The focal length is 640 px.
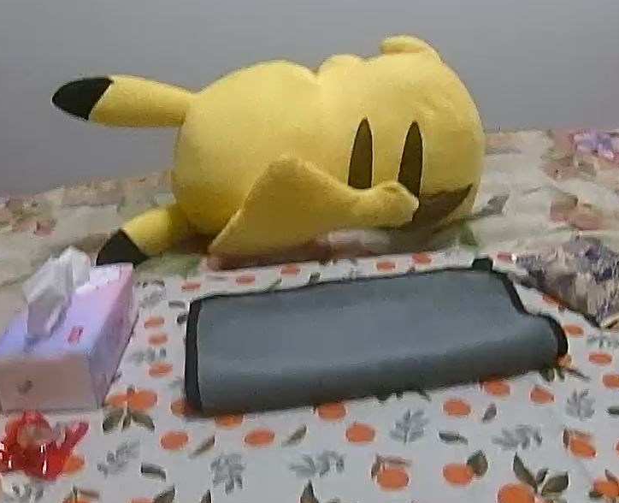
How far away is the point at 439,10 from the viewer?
1718mm

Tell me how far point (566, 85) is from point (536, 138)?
87.3 centimetres

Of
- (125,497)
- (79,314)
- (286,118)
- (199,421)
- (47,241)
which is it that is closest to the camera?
(125,497)

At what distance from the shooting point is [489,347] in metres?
0.48

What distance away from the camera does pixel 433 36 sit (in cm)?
174.9

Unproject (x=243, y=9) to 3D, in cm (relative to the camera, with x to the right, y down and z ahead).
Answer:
(-17.4, -67.6, 167.0)

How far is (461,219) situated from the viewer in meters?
0.83

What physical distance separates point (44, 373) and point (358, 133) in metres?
0.45

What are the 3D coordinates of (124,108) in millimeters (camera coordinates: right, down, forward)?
(-213, -175, 718)

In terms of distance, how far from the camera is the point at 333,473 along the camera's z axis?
1.271ft

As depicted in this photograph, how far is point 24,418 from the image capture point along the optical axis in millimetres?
439

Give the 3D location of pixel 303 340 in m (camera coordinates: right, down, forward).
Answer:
(-0.005, 0.072, 0.517)

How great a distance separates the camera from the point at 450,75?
76.7 cm

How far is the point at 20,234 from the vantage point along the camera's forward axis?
2.881ft

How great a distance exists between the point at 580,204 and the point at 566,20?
1159 millimetres

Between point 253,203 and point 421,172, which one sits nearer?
point 253,203

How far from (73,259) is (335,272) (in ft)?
0.88

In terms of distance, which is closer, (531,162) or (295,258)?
(295,258)

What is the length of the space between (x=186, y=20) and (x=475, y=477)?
1573mm

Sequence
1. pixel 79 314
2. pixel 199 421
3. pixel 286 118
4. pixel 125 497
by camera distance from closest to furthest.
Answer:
pixel 125 497, pixel 199 421, pixel 79 314, pixel 286 118

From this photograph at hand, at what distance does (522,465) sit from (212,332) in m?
0.28

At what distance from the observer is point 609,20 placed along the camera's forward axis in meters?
1.75

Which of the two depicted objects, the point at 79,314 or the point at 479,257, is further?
the point at 479,257
